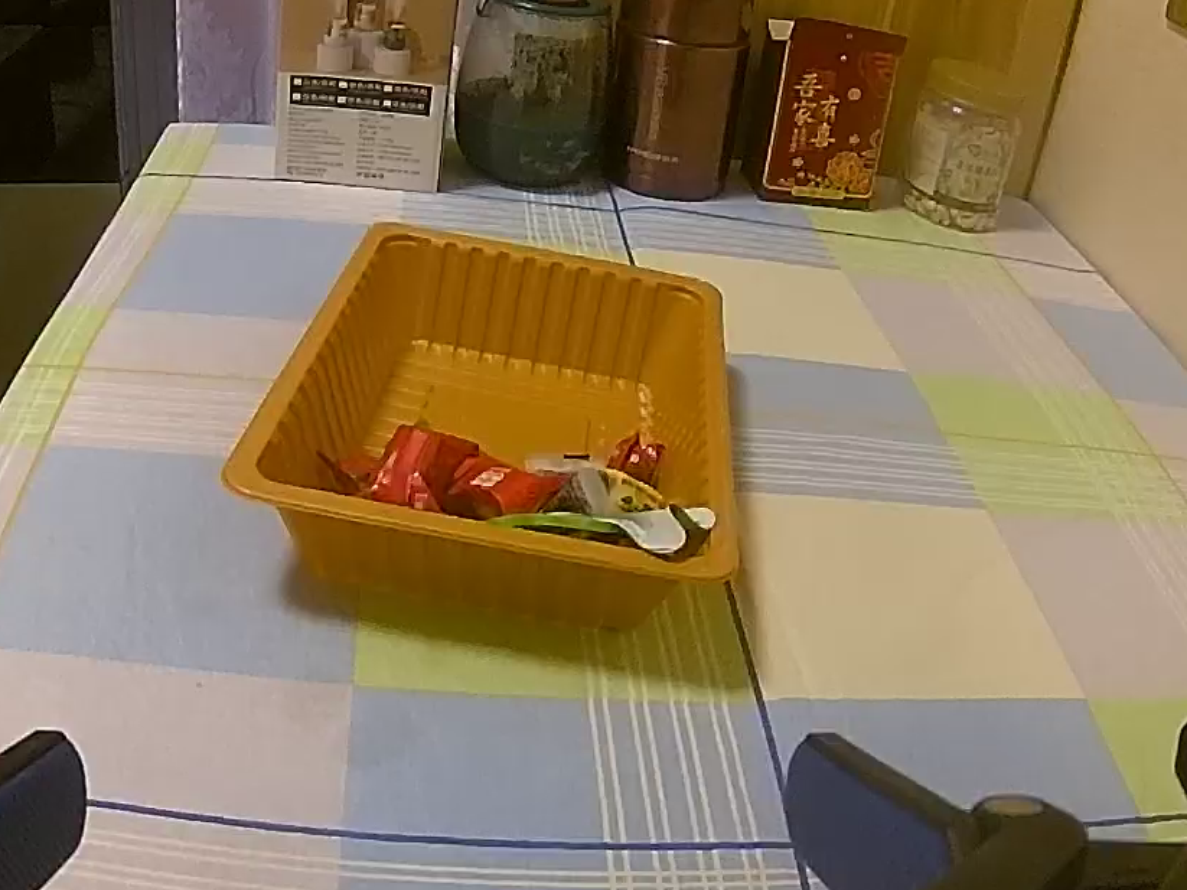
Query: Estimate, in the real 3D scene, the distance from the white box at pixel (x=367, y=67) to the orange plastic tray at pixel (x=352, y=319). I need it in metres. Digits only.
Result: 0.306
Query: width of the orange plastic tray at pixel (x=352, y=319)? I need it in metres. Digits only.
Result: 0.215
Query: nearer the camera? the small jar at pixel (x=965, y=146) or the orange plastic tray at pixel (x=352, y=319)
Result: orange plastic tray
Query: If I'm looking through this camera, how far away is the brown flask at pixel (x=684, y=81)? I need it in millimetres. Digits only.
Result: 811
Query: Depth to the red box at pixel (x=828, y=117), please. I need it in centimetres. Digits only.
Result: 82.8
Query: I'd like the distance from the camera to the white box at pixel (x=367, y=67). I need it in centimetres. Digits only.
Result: 77.4
